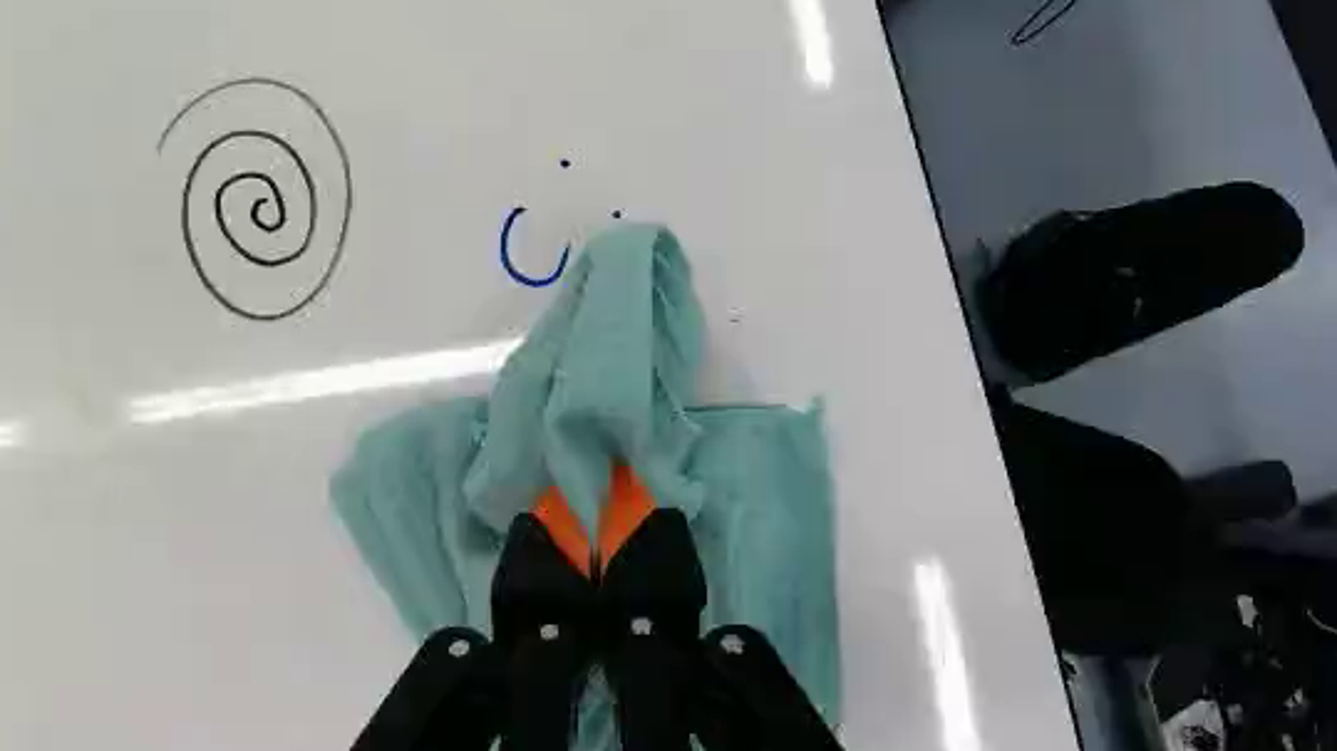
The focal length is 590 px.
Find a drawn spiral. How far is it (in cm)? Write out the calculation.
Pixel: (266, 187)
Edges: (183, 219), (348, 175)
Size in the image = sqrt((348 - 183)^2 + (219 - 175)^2) = 171 px
Real size ≈ 7.0 cm
Depth = focal length * real size / size in the image = 590 * 7.0 / 171 = 24.2 cm
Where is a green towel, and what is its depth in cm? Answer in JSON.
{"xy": [432, 484], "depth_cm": 20.7}
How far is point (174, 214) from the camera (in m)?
0.241
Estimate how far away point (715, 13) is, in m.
0.251
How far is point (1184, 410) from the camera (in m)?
1.010
